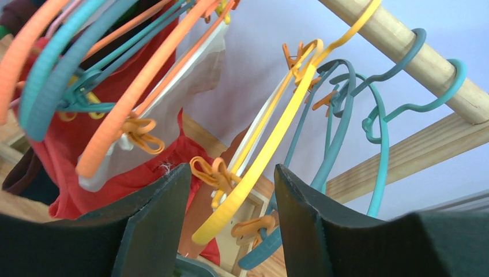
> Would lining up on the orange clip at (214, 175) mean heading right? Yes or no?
no
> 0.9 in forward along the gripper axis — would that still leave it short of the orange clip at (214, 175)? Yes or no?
yes
